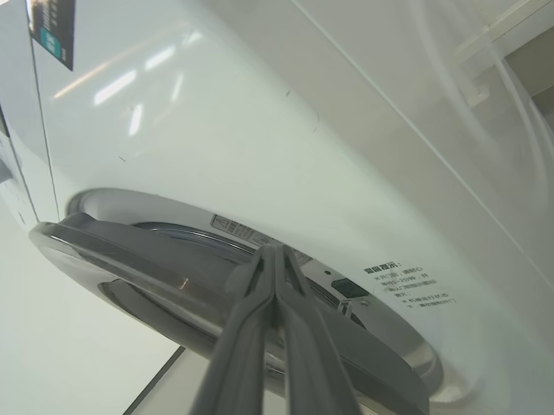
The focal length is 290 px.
Input: What's the camera's distance to the surface at <291, 222> in mm?
Output: 140 mm
Input: I want to know how far the surface at <227, 20> is from the surface at <291, 222>. [mm]
Output: 88 mm
Input: Where along the depth axis is the surface at <219, 205>, counting from the camera in mm?
Output: 153 mm
